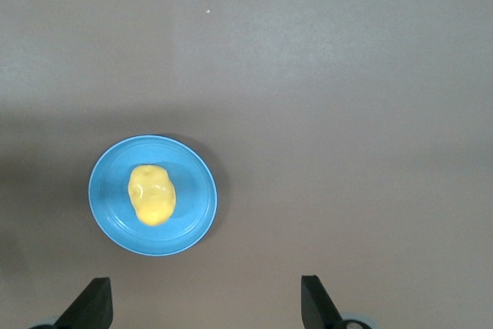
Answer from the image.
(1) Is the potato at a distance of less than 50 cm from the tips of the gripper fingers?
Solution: yep
